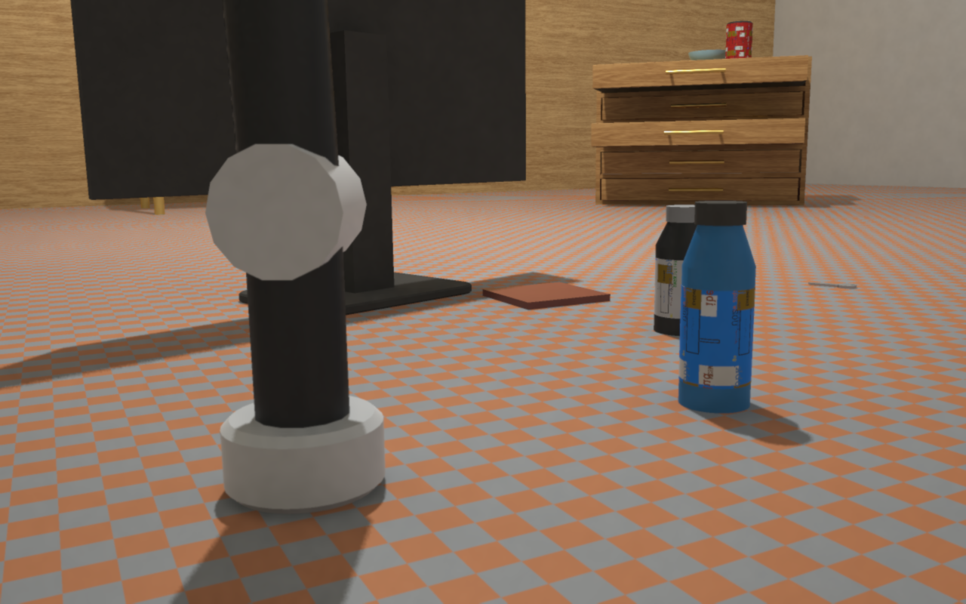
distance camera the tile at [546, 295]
Approx. 87.7 cm.
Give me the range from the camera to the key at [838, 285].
Approx. 95.0 cm.
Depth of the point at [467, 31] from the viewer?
Approx. 100.3 cm.
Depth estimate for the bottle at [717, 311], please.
Approx. 48.6 cm.
